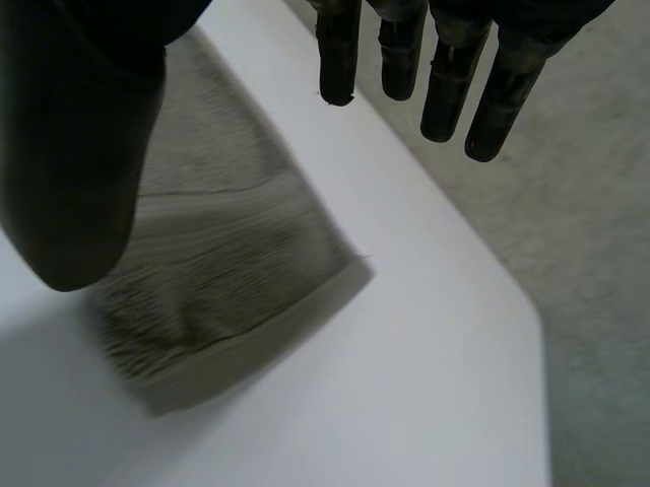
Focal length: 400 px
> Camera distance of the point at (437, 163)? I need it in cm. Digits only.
66.1
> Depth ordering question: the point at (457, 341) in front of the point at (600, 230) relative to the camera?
yes
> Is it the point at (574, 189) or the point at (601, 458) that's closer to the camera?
point at (574, 189)
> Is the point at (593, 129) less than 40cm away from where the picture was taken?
no
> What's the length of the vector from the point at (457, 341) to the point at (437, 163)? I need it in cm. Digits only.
33.8
